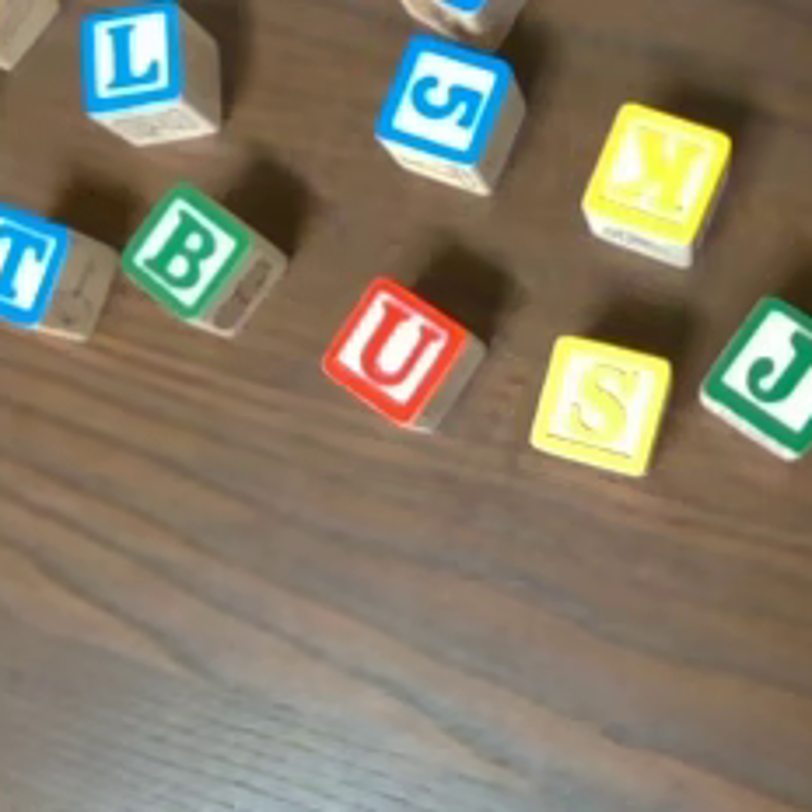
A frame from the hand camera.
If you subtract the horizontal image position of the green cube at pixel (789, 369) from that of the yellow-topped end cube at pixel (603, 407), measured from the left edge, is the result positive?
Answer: no
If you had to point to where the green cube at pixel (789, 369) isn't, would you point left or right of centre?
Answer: left
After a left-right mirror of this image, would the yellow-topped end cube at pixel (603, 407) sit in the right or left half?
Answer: left
